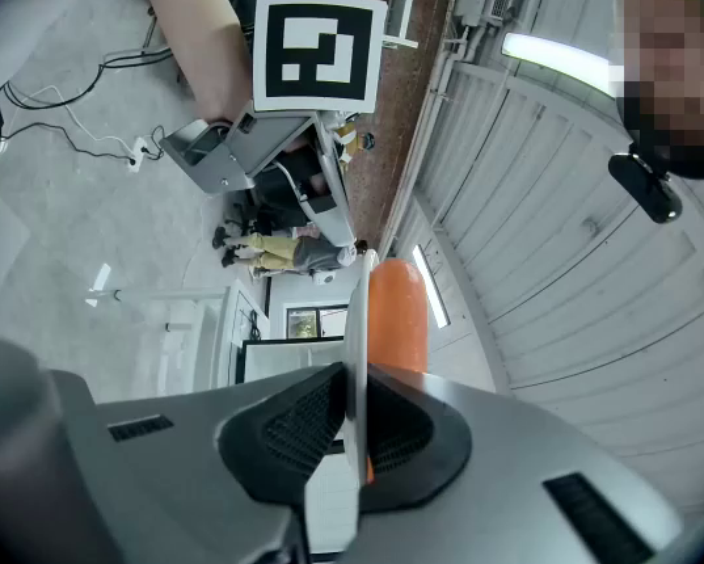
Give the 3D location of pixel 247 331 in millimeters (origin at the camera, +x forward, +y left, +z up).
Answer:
(880, 502, -242)

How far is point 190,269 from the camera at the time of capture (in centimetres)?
146.2

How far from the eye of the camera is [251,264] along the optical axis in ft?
7.334

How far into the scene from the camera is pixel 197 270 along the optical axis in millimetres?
1568

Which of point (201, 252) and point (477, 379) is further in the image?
point (477, 379)

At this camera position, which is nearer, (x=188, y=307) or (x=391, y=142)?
(x=188, y=307)

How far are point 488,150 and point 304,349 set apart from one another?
94.46 inches

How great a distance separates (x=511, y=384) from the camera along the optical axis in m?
1.542

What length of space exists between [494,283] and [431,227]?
1.131m

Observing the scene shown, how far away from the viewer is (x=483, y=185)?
1737 mm

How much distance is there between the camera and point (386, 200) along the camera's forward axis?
10.984 feet

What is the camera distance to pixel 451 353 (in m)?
2.579

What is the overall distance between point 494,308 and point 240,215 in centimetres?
338.8

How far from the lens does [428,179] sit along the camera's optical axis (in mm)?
2772

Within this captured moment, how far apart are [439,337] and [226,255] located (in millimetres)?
3173

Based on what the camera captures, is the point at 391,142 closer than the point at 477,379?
No

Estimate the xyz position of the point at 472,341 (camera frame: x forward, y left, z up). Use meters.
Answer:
(2.152, -1.449, -0.736)

